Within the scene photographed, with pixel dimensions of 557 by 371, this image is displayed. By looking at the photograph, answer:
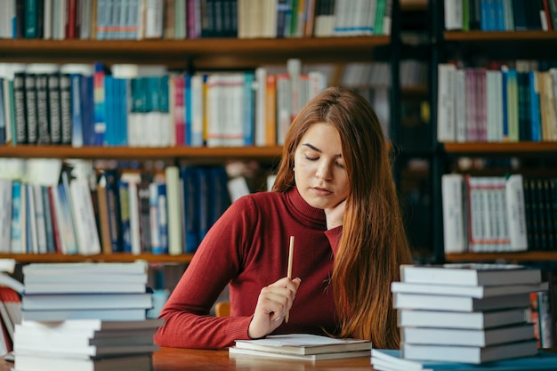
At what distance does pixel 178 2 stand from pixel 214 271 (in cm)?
129

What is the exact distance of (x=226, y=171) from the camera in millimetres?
2783

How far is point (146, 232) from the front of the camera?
2.72 meters

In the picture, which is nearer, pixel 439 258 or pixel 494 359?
pixel 494 359

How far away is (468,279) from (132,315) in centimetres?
49

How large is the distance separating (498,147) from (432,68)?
356mm

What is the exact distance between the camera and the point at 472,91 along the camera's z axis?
8.86 ft

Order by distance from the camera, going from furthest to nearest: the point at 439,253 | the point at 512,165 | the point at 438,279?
1. the point at 512,165
2. the point at 439,253
3. the point at 438,279

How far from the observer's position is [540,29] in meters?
2.71

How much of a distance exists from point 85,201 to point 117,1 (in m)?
0.71

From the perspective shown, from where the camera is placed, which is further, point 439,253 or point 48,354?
point 439,253

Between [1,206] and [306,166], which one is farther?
[1,206]

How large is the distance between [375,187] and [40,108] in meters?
1.42

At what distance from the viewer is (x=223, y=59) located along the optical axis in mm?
2943

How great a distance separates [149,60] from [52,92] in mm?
430

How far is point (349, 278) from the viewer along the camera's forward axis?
1745 millimetres

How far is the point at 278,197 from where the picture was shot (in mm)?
1963

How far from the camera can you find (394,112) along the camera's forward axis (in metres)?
2.70

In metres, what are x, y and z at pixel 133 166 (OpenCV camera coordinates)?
(-0.59, -0.08, 3.17)

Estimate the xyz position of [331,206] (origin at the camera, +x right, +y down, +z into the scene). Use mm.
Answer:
(126, 51, 1841)

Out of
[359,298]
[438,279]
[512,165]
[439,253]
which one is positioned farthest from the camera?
[512,165]

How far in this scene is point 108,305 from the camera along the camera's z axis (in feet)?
3.68

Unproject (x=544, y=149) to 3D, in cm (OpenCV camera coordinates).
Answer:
(92, -13, 267)
